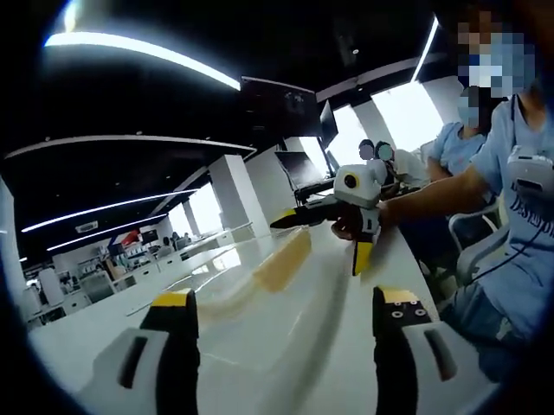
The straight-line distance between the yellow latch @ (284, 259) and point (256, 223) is 174 inches.
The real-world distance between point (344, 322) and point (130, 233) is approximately 276 inches.
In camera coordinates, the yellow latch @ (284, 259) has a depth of 7 inches.
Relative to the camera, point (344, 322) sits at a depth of 5 inches.
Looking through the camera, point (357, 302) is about 6 inches away.
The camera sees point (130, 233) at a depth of 184 inches.
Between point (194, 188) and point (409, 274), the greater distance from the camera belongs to point (194, 188).
